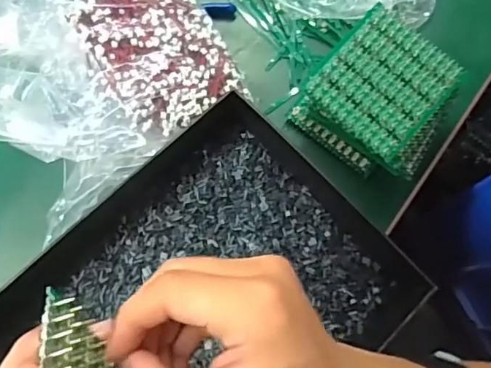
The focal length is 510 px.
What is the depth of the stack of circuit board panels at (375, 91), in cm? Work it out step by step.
Endpoints: (425, 37), (338, 158)
Real span ≈ 11.3 cm
Apparent span = √((425 - 338)² + (158 - 37)²) = 149 px
Distance = focal length · real span / apparent span = 510 · 11.3 / 149 = 38.7 cm
